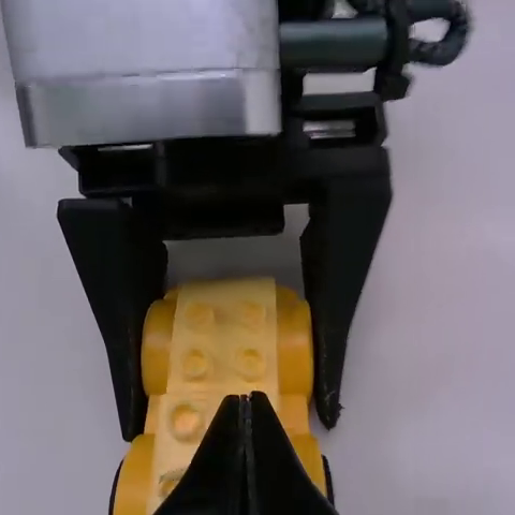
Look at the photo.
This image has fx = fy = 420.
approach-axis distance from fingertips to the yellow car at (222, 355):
3.0 centimetres
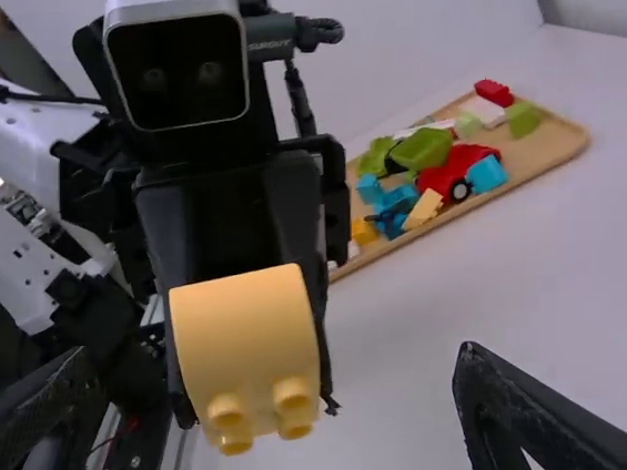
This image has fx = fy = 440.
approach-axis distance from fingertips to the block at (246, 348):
0.7 centimetres
